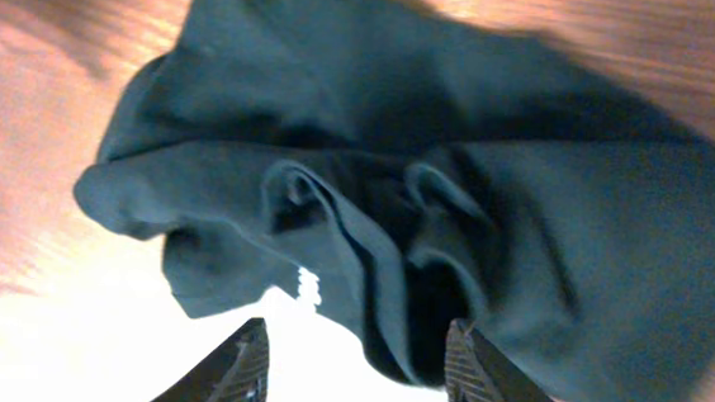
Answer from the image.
I need to know if point (18, 142) is closer than 10 cm to the camera.
Options: Yes | No
No
Point (284, 102) and point (588, 107): distance?
Options: 65.0 cm | 32.0 cm | 132.1 cm | 15.7 cm
15.7 cm
If I'm looking through this camera, how far away is point (284, 102)?
Options: 46.1 cm | 15.1 cm | 21.9 cm | 31.8 cm
21.9 cm
Work out how far point (595, 72) is from the camera's viewpoint.
Options: 20.6 cm | 41.7 cm
20.6 cm
